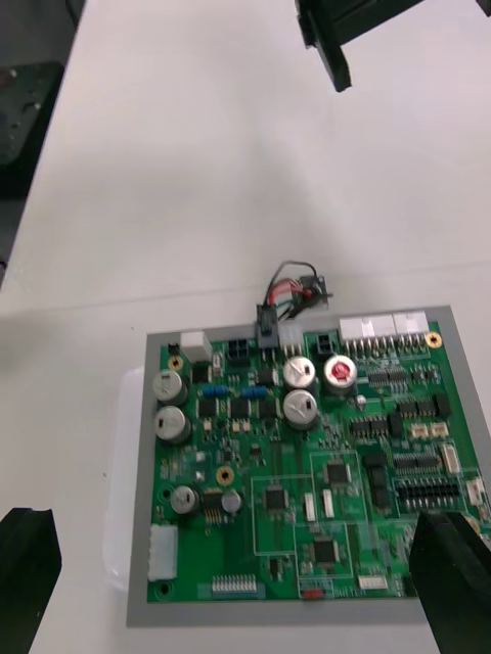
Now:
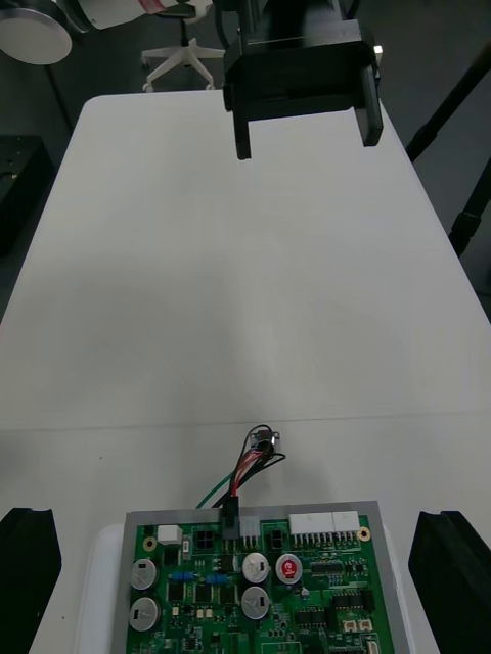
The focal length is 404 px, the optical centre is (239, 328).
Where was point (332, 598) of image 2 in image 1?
[396, 406]
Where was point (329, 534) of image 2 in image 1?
[390, 339]
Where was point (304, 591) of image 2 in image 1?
[360, 399]
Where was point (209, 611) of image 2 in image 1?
[246, 424]
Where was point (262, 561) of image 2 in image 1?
[307, 365]
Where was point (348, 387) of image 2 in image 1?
[403, 240]
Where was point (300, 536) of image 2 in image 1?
[353, 343]
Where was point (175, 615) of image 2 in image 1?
[207, 430]
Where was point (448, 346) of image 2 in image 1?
out of view
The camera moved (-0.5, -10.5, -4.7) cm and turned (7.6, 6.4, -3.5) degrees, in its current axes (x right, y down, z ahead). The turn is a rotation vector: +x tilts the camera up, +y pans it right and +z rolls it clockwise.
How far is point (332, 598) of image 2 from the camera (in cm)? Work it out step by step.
Same point in image 1: (396, 406)
Lens distortion: small
Without the rotation = (396, 406) rotated by (-7.6, -6.4, 3.5) degrees = (344, 468)
Parallax in y = 468 - 598 = -130 px
Pixels from centre = 468 - 328 = 140 px
Depth = (focal length · move down - pixels from centre · move ahead) / parallax = (404 · (-10.5) - 140 · (-4.7)) / (-130) = (-4242 - (-658)) / (-130) = -3584 / (-130) = 27.6 cm
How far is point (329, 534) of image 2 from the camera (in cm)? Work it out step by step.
Same point in image 1: (390, 339)
Lens distortion: small
Without the rotation = (390, 339) rotated by (-7.6, -6.4, 3.5) degrees = (340, 400)
Parallax in y = 400 - 534 = -134 px
Pixels from centre = 400 - 328 = 72 px
Depth = (focal length · move down - pixels from centre · move ahead) / parallax = (404 · (-10.5) - 72 · (-4.7)) / (-134) = (-4242 - (-338.4)) / (-134) = -3903.6 / (-134) = 29.1 cm
